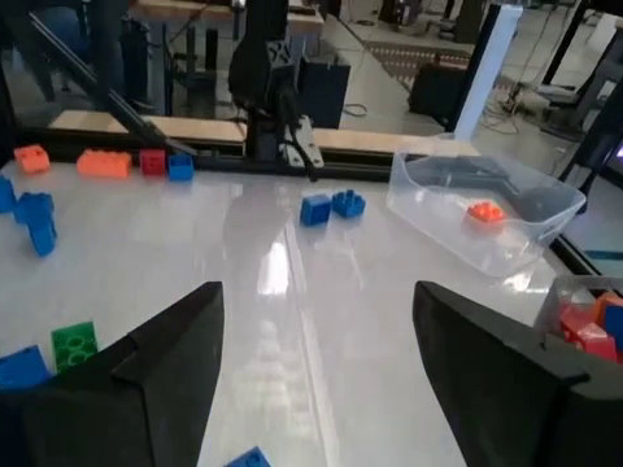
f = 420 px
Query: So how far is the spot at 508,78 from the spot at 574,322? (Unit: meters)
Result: 4.056 meters.
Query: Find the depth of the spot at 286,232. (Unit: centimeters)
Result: 50.3 centimeters.
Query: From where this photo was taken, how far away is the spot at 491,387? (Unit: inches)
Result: 3.0 inches.
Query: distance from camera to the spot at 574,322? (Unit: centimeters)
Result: 35.6 centimeters.
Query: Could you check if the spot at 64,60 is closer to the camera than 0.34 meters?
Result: No.
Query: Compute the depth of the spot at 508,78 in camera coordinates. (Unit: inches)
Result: 151.2 inches.
